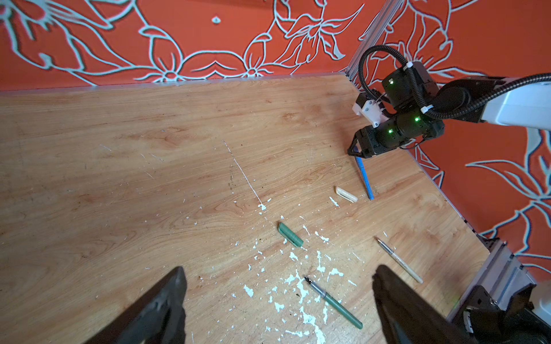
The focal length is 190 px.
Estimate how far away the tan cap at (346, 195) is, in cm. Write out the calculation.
Physical span: about 6.3 cm
Opposite edges: (334, 188), (357, 201)
Span in pixels = sqrt((357 - 334)^2 + (201 - 188)^2) = 26 px
Depth = focal length * physical span / span in pixels = 190 * 6.3 / 26 = 46.0 cm
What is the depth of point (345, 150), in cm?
56.6
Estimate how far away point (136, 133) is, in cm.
40.0
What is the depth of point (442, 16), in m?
0.565
